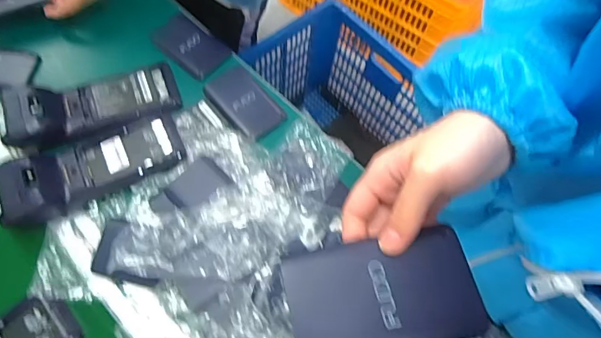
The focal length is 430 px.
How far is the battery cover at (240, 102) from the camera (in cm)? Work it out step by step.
Endpoints: (218, 74), (271, 132)
Real size: about 11.1 cm
Apparent size = sqrt((271 - 218)^2 + (132 - 74)^2) = 79 px
Depth = focal length * real size / apparent size = 430 * 11.1 / 79 = 60.4 cm
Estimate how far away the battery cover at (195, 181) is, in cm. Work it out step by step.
Endpoints: (153, 211), (220, 167)
Real size: about 9.9 cm
Apparent size = sqrt((220 - 153)^2 + (211 - 167)^2) = 80 px
Depth = focal length * real size / apparent size = 430 * 9.9 / 80 = 53.2 cm
